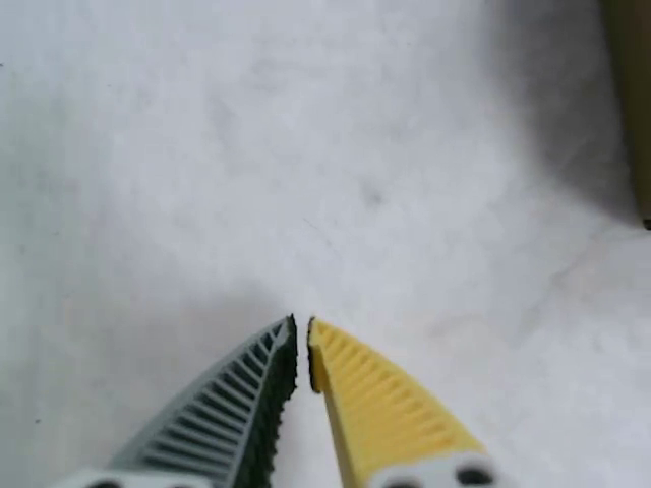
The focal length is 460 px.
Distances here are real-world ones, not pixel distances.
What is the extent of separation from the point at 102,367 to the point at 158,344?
0.078ft

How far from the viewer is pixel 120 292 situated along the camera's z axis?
7.09 inches

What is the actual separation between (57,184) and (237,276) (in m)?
0.083

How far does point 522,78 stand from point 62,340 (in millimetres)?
206

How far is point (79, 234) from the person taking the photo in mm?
184

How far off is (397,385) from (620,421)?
10.7cm

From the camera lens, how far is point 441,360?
6.49 inches

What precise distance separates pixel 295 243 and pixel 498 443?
10.2 centimetres

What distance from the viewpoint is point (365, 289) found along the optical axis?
0.570 ft

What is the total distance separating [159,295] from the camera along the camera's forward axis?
0.588 feet

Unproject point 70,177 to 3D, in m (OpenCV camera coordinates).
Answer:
(-0.103, -0.027, 0.185)

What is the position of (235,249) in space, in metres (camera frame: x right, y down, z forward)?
(-0.035, 0.002, 0.176)

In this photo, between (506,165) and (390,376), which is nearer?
(390,376)

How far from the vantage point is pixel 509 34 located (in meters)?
0.183

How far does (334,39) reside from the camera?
0.613 feet

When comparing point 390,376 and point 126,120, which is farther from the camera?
point 126,120

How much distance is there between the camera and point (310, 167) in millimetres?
178

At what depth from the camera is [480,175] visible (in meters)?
0.174

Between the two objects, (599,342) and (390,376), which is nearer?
(390,376)

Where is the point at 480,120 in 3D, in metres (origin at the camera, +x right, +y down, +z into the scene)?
(0.059, -0.048, 0.177)

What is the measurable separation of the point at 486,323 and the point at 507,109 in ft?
0.270
